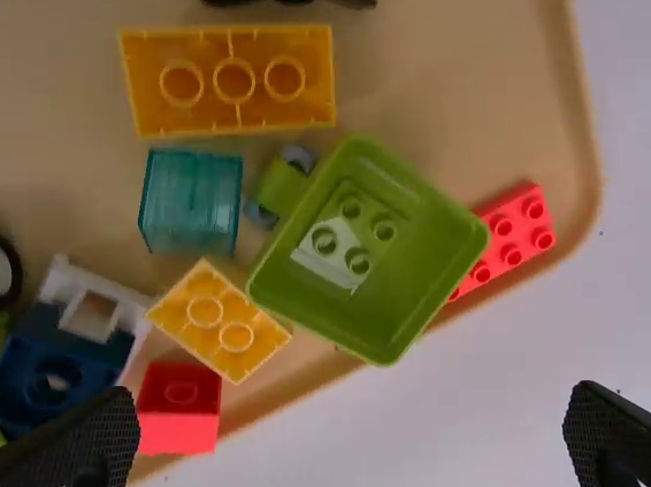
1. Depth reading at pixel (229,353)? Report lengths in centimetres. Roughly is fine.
18 cm
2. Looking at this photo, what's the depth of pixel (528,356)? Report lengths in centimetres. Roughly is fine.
24 cm
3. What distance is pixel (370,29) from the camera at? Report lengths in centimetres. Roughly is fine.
17 cm
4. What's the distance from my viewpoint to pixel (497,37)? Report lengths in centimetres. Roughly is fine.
17 cm
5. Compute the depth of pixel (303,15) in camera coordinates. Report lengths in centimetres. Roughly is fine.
16 cm
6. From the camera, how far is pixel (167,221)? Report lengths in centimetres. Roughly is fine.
16 cm
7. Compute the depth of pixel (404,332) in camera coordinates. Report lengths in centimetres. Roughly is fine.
17 cm
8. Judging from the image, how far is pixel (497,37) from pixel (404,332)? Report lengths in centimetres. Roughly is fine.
12 cm
